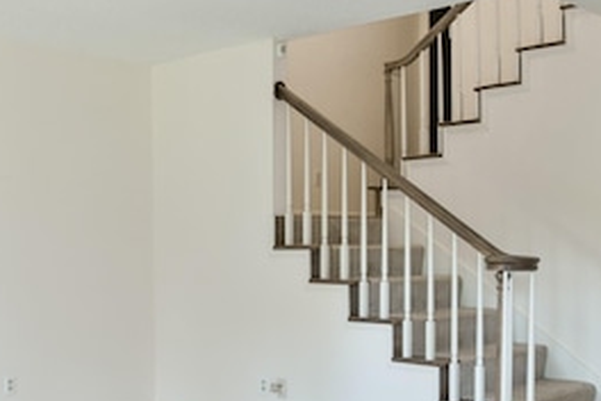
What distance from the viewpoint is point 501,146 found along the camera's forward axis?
5.66 metres

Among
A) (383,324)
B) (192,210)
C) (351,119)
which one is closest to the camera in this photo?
(383,324)

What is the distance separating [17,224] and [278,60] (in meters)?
1.80

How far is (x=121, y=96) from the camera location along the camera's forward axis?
577 cm

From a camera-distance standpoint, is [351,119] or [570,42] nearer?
[570,42]

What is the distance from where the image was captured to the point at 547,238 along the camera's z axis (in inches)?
214

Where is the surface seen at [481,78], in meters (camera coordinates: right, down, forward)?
(1.12, -0.77, 6.15)

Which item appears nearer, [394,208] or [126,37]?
[126,37]

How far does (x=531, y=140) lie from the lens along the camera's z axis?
5511mm

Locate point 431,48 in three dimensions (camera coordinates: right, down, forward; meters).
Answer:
(0.86, -1.02, 6.51)

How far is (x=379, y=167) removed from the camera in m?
4.93

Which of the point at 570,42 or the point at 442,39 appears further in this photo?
the point at 442,39

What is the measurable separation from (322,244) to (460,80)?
1.70m

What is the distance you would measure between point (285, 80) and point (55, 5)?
1957 mm

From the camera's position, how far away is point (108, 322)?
5603 millimetres

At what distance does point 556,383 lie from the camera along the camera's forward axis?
16.8 ft

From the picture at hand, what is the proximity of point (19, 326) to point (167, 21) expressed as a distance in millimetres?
1931

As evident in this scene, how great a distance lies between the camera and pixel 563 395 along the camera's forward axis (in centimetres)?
489

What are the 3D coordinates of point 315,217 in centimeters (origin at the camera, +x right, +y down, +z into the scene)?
(8, 11, 586)

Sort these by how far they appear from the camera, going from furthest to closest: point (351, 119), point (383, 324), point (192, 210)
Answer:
point (351, 119), point (192, 210), point (383, 324)

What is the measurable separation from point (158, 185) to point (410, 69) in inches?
82.6

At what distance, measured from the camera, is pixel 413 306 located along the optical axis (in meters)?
5.19

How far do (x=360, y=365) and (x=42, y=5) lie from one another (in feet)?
8.10
